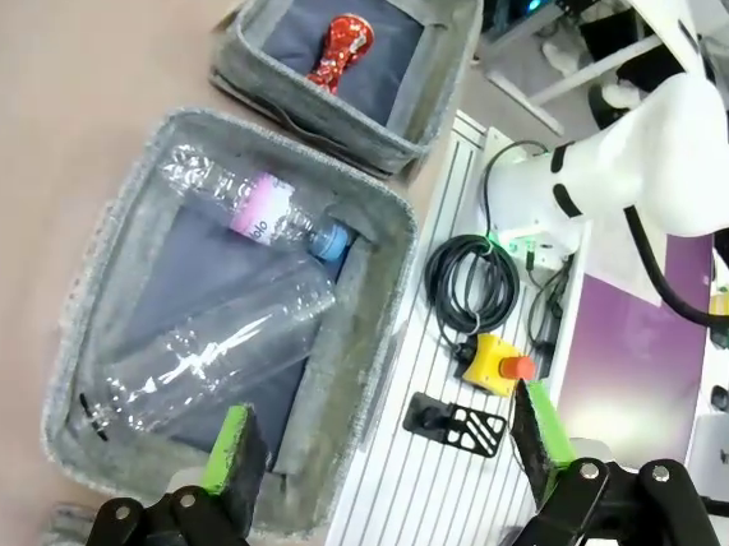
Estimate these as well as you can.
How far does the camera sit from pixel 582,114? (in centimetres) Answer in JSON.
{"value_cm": 208.0}
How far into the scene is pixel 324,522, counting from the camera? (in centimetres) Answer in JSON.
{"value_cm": 30.6}
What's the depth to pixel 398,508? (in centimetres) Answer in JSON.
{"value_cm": 60.3}
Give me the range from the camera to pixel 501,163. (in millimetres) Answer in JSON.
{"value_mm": 743}
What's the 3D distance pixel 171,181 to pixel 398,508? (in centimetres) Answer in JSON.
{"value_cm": 52.7}
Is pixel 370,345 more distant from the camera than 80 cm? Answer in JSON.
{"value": false}
